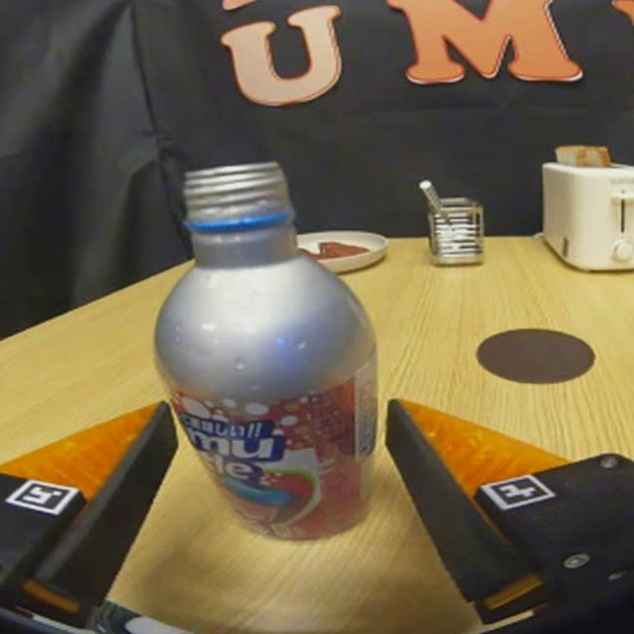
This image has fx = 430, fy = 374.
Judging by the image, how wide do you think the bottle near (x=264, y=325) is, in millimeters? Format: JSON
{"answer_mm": 70}
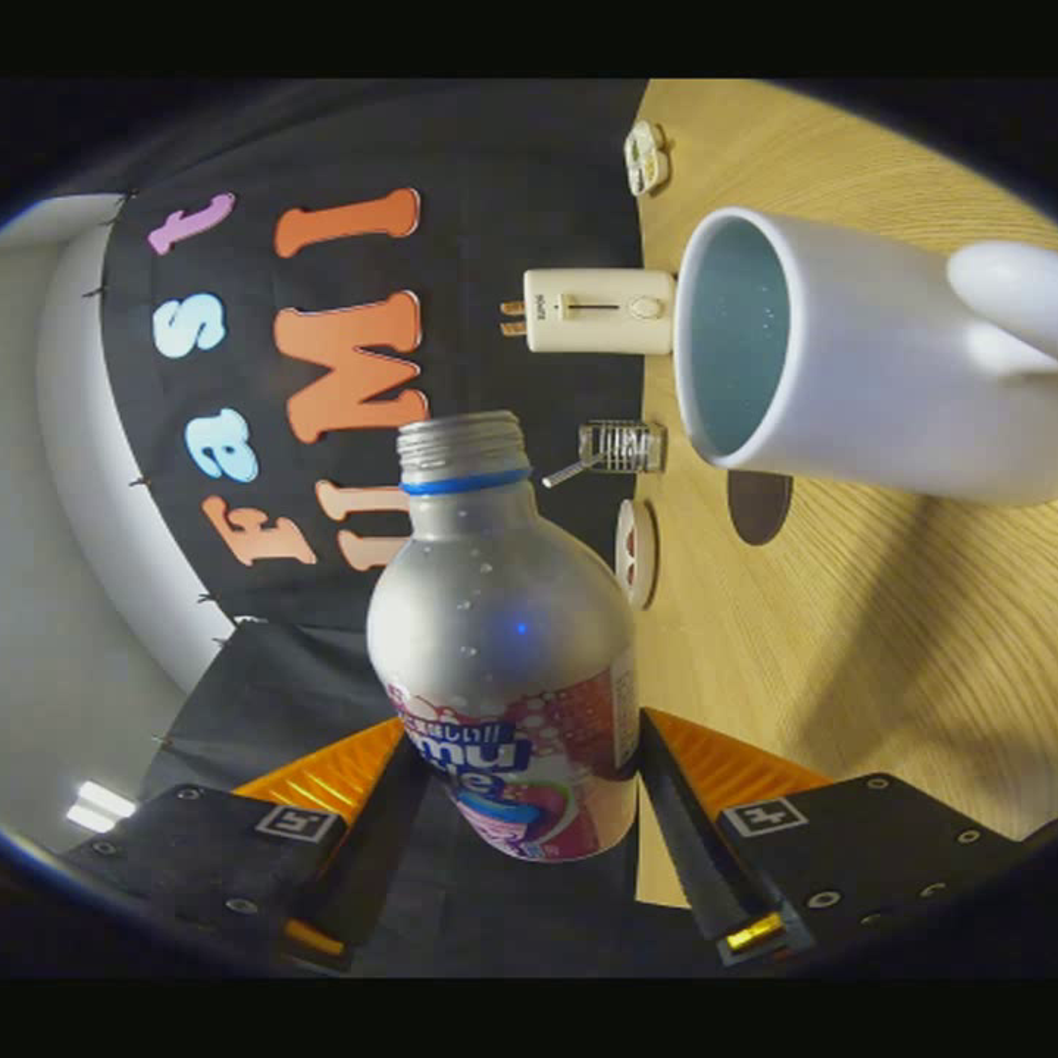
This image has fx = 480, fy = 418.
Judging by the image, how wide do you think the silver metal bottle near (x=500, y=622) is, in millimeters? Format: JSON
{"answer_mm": 60}
